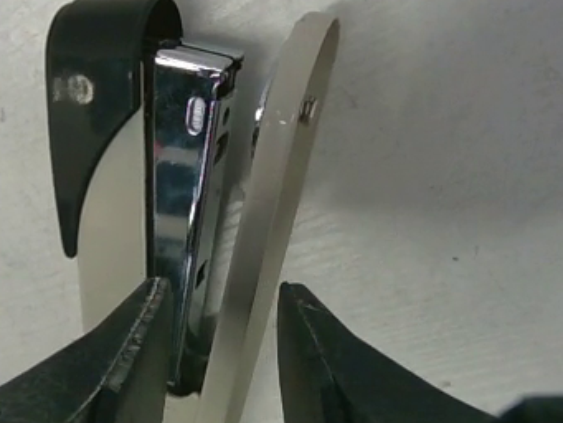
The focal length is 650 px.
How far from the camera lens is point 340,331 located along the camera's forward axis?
109mm

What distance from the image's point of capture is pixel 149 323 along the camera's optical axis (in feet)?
0.363

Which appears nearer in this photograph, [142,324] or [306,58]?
[142,324]

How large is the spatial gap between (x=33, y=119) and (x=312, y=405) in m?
0.127

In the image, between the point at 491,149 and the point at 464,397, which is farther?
the point at 464,397

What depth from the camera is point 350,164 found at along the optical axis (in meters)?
0.167

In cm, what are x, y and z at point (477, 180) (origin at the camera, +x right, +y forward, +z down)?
(4.8, 16.4, -0.8)

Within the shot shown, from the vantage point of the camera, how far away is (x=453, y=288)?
0.177 metres

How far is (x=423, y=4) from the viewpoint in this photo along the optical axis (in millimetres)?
148

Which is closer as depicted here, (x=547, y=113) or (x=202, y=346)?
(x=547, y=113)

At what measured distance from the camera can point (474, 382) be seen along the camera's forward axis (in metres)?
0.189

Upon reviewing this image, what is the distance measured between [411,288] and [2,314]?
13.1 cm

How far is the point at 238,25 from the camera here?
157 millimetres

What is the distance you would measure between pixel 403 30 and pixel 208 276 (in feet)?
0.259

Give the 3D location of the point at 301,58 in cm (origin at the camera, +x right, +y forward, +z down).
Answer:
(0.4, 13.4, -3.1)

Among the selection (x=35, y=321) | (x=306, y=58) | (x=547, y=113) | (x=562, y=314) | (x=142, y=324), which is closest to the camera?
(x=142, y=324)

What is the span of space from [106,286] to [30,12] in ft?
0.242

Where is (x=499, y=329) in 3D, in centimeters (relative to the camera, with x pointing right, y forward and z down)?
(5.9, 18.0, 3.2)

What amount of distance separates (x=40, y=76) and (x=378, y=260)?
0.104 meters

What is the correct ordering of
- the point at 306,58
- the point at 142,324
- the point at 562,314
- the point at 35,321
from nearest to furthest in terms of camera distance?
1. the point at 142,324
2. the point at 306,58
3. the point at 562,314
4. the point at 35,321

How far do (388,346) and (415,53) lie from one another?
0.272ft

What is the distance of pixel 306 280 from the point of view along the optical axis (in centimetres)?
18.3

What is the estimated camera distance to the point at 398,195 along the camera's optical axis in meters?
0.169
